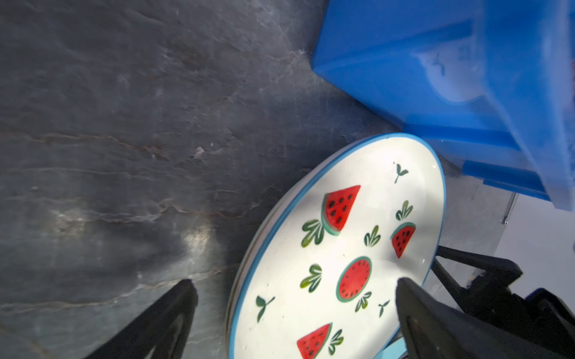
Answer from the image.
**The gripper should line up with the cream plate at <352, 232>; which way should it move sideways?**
Right

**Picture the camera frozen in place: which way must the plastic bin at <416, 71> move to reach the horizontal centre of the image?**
Left

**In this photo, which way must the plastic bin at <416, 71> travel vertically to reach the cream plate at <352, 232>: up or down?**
Down

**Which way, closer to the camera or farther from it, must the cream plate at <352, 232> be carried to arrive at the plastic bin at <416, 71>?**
Closer

